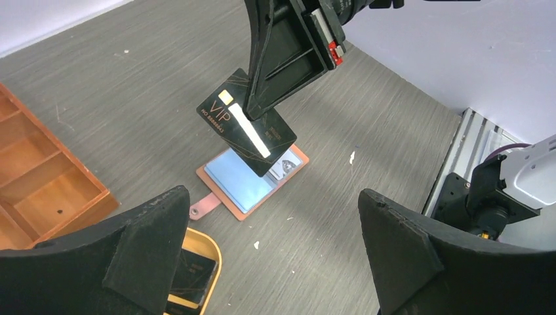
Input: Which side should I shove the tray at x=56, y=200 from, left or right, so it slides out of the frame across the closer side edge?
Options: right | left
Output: right
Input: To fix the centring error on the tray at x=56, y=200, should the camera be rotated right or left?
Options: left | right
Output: left
